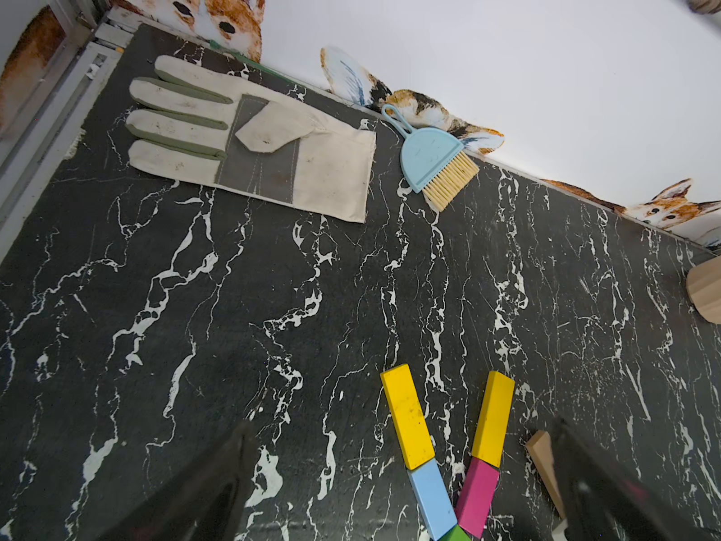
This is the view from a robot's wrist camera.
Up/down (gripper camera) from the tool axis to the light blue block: Down
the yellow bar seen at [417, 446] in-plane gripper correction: Right: 1 centimetre, then down: 20 centimetres
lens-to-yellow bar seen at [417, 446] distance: 30 centimetres
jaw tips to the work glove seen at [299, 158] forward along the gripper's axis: 31 centimetres
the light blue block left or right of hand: Right
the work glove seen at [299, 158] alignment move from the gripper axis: Left: 12 centimetres; up: 3 centimetres
